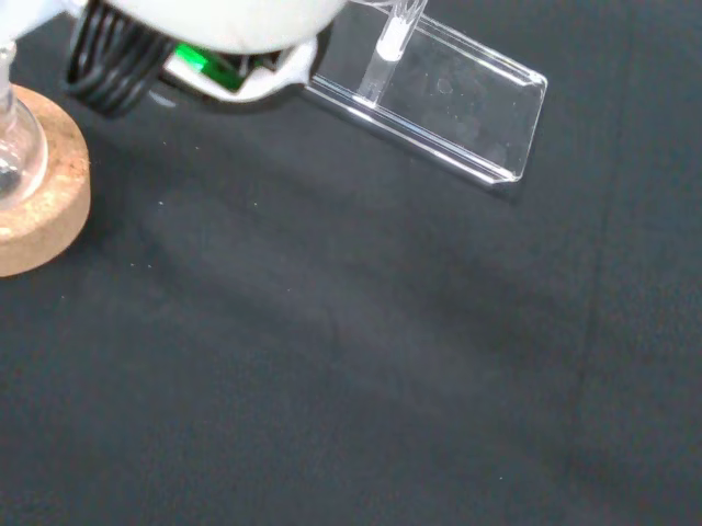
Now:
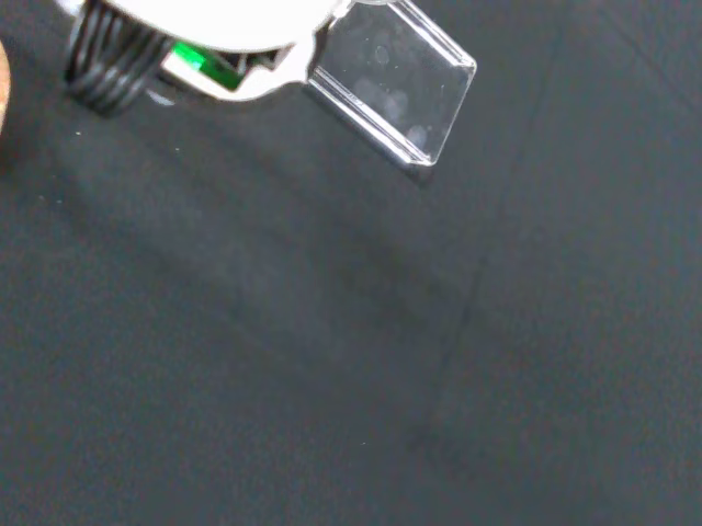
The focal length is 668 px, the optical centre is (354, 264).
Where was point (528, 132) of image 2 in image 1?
[618, 133]
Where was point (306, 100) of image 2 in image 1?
[373, 140]
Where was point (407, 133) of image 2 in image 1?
[485, 153]
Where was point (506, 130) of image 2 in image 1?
[593, 136]
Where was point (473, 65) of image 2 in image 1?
[543, 81]
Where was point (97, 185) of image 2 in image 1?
[183, 247]
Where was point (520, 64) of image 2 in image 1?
[594, 71]
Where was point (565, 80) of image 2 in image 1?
[648, 78]
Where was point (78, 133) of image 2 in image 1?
[161, 203]
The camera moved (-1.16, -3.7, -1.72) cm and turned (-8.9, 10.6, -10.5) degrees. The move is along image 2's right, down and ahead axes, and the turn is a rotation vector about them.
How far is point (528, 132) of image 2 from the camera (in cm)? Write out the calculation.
Match in image 1: (618, 133)
Lens distortion: small
With the camera's turn undone = (618, 133) rotated by (8.9, -10.6, 10.5) degrees = (519, 71)
Parallax in y = 71 − 132 = -61 px
Pixels from centre = 71 − 264 = -193 px
Depth = (focal length × move down − pixels from centre × move ahead) / parallax = (668 × (-3.7) − (-193) × (-1.72)) / (-61) = (-2471.6 − 331.96) / (-61) = -2803.56 / (-61) = 46.0 cm
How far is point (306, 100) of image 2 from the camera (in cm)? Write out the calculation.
Match in image 1: (373, 140)
Lens distortion: small
With the camera's turn undone = (373, 140) rotated by (8.9, -10.6, 10.5) degrees = (281, 21)
Parallax in y = 21 − 100 = -79 px
Pixels from centre = 21 − 264 = -243 px
Depth = (focal length × move down − pixels from centre × move ahead) / parallax = (668 × (-3.7) − (-243) × (-1.72)) / (-79) = (-2471.6 − 417.96) / (-79) = -2889.56 / (-79) = 36.6 cm
